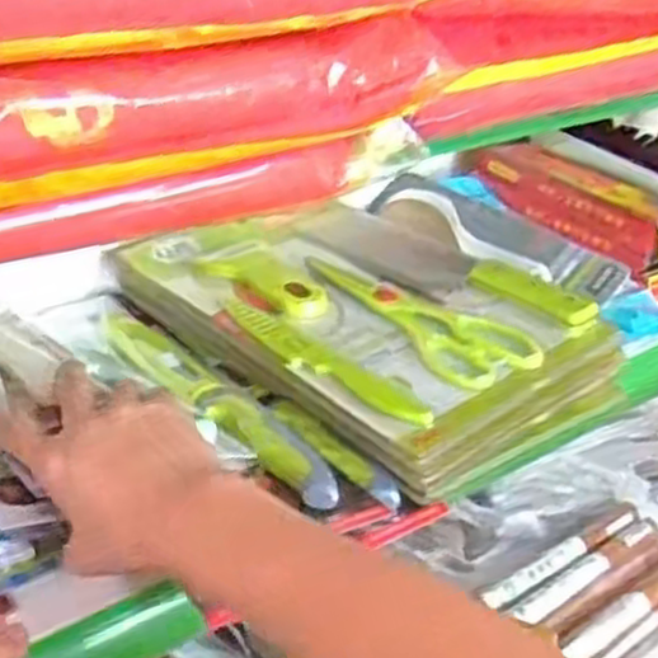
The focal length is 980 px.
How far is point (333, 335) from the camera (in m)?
0.695
